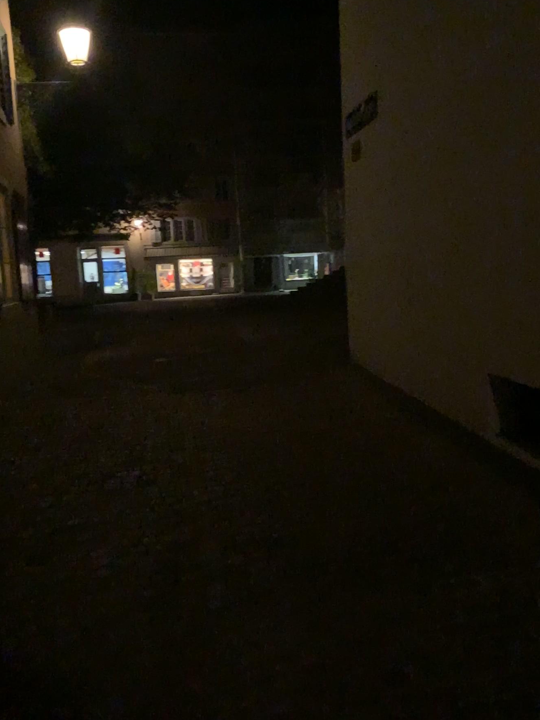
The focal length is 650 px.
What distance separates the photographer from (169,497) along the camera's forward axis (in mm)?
3751

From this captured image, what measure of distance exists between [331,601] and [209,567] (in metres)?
0.61

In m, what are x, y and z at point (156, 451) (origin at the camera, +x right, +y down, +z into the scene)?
(-0.79, 0.64, 4.57)

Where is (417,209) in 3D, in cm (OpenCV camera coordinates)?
(107, -110, 474)

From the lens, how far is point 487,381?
3799 mm

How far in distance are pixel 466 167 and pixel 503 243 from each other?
642 mm

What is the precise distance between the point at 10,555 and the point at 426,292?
3.17 metres

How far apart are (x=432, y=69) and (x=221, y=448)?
2.93m

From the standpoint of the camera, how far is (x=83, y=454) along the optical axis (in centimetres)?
452

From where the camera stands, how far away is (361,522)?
3291 mm

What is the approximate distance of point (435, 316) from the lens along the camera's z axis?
4.54 meters

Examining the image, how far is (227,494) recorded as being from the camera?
3.77 metres

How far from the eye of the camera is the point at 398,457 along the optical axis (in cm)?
416

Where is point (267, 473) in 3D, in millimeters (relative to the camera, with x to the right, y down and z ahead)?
(-18, 699, 4064)

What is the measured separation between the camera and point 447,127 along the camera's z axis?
13.5ft

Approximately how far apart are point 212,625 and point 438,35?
3723 millimetres

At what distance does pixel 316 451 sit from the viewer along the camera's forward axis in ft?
14.4

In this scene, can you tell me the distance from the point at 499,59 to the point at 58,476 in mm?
3516
